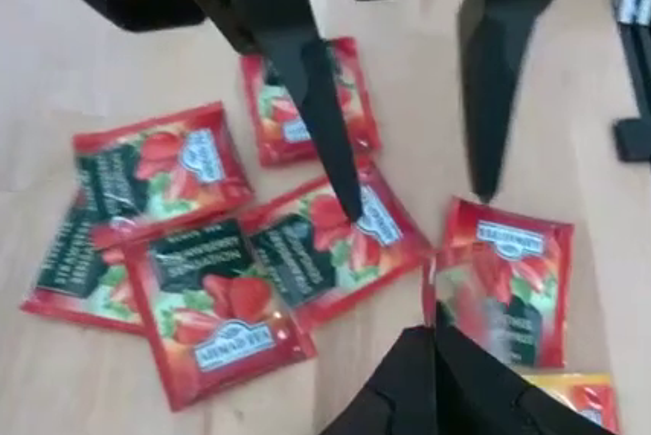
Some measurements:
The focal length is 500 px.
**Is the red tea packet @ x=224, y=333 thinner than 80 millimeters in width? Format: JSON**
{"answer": true}

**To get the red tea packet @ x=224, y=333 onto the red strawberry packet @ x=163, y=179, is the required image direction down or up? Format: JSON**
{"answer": "up"}

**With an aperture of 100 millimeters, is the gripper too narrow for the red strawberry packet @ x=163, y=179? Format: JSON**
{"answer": false}

